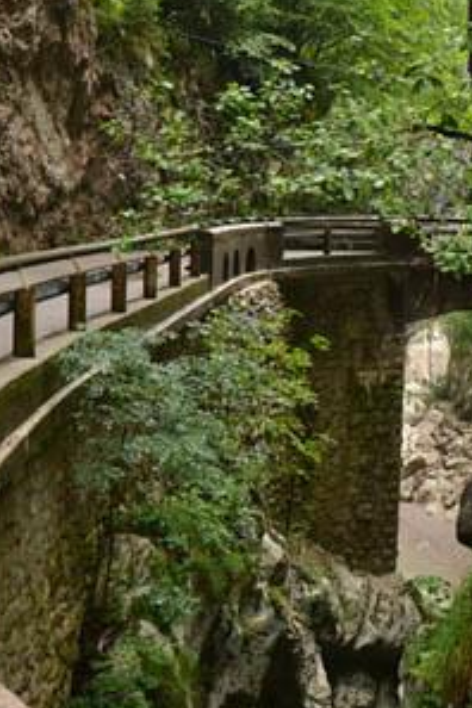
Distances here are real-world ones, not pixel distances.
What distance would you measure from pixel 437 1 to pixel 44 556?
20887 millimetres

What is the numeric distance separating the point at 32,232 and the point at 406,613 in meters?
9.91

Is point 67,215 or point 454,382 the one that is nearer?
point 67,215

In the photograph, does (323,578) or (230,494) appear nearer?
(230,494)

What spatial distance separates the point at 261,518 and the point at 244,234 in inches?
276

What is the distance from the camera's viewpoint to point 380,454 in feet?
64.8

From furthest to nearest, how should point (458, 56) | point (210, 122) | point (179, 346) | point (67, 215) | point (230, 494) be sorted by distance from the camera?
point (210, 122), point (67, 215), point (179, 346), point (230, 494), point (458, 56)

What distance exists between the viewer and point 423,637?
390 inches

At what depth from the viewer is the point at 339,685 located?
15258mm

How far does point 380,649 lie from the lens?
53.2 ft

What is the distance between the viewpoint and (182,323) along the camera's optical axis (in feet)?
40.4

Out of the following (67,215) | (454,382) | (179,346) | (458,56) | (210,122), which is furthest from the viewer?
(454,382)

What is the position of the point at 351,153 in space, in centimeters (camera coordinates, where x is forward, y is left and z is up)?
(735, -85, 147)

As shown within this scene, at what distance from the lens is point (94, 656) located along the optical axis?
8.25 m

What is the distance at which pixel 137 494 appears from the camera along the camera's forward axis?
899 cm

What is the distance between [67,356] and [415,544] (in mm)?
20453

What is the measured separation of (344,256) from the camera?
2040cm

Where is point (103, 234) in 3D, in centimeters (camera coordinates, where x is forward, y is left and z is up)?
(2158, 288, 259)

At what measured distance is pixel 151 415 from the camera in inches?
328

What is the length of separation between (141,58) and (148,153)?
1517cm

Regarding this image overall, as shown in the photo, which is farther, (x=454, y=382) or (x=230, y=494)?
(x=454, y=382)

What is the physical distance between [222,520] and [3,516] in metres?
3.28

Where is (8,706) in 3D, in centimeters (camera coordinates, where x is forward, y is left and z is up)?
(174, 40, -63)
